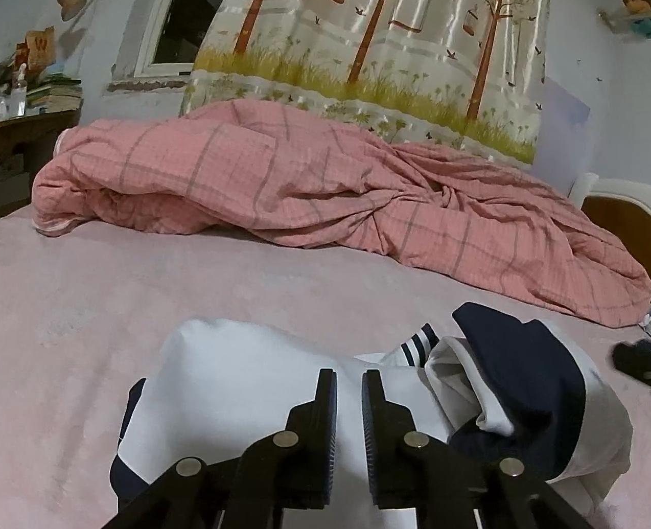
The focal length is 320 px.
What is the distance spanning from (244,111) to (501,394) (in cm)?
69.5

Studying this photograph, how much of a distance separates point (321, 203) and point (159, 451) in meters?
0.485

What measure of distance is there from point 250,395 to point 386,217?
481 millimetres

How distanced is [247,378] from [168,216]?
39.1cm

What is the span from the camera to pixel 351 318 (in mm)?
374

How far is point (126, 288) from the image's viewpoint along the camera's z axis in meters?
0.320

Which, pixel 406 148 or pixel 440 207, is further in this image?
pixel 406 148

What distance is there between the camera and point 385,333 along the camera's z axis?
0.358 meters

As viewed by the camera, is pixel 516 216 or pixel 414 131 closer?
pixel 516 216

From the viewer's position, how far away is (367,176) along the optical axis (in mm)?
635

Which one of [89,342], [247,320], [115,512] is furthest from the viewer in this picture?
[247,320]

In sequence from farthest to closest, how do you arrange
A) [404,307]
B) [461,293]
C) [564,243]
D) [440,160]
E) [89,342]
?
[440,160] → [564,243] → [461,293] → [404,307] → [89,342]

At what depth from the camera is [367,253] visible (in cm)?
58.8

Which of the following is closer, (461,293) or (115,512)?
(115,512)

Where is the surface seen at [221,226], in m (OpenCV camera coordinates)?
(-0.190, -0.071, 0.549)

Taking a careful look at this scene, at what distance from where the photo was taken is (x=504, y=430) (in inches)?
6.38

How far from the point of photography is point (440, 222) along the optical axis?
588mm

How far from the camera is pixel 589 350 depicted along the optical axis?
42.7 centimetres

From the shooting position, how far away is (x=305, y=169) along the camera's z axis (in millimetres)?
528

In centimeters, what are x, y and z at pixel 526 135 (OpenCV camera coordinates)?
(80.4, -55.5, 102.0)

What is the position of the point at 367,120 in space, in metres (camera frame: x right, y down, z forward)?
(0.139, -0.508, 1.018)

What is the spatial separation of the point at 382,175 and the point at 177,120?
42.9cm

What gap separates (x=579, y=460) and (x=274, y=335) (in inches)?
10.32
